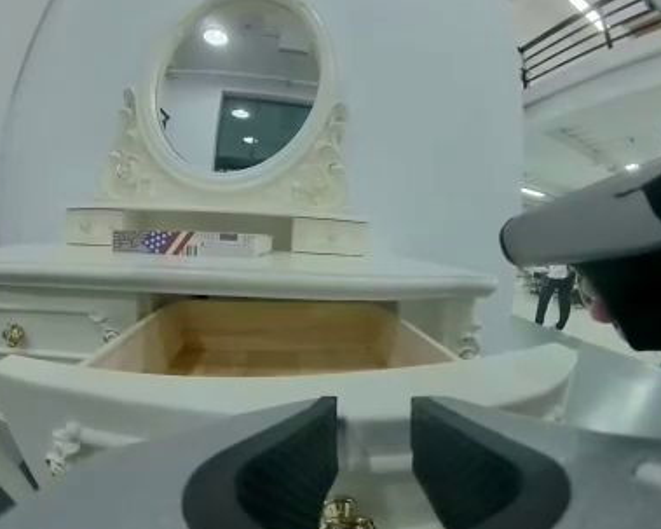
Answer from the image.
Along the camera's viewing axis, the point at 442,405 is 8.9 centimeters out.
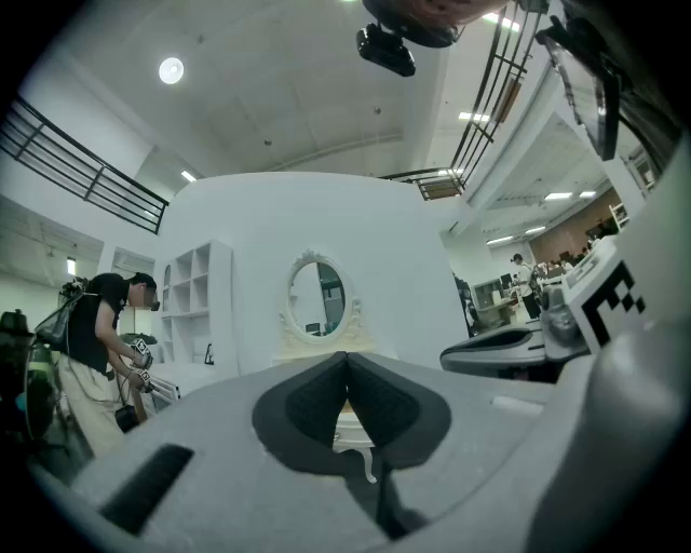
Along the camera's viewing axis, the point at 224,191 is 175.8 centimeters out.
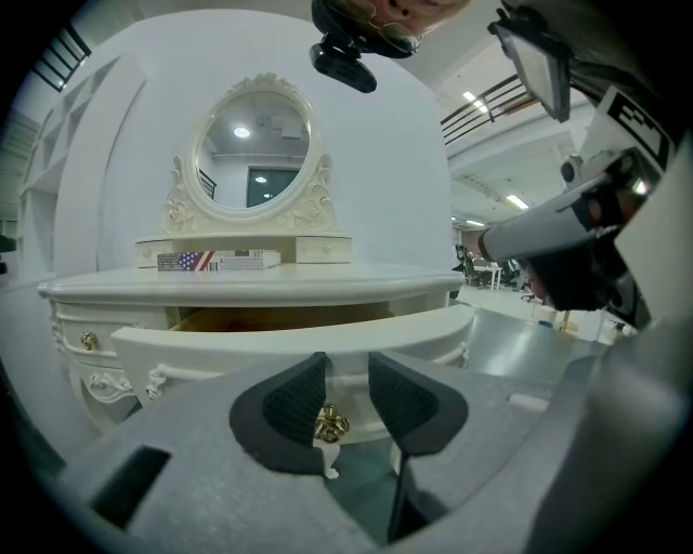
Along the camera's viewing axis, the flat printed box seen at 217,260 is 25.6 centimeters out.
